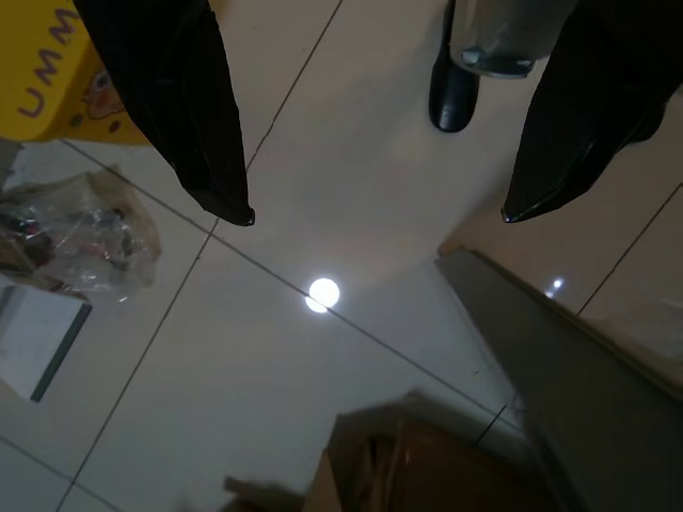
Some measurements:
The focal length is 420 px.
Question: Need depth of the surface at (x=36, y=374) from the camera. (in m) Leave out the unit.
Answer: 0.762

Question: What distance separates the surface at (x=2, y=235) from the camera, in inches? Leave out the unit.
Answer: 25.8

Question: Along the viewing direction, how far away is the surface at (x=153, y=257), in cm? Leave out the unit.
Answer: 72.6

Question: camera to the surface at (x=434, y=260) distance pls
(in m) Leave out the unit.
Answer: 0.703

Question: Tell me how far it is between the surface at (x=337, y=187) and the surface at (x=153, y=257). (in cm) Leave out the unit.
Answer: 34.0

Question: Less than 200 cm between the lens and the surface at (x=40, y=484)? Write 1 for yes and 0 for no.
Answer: 1

